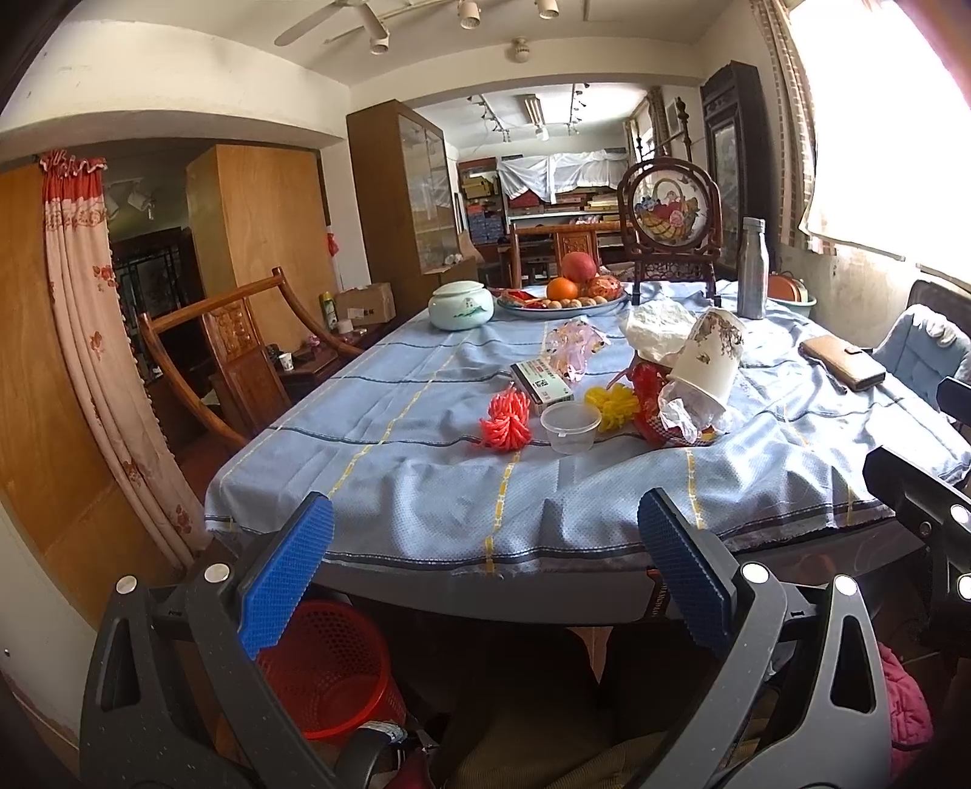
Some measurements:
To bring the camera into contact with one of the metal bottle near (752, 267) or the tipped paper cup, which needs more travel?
the metal bottle
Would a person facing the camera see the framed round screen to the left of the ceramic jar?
yes
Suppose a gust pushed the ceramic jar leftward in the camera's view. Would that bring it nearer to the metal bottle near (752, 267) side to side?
no
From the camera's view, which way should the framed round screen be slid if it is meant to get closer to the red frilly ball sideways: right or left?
left
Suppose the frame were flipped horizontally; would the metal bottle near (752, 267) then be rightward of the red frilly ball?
no
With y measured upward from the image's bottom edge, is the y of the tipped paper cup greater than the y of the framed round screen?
no
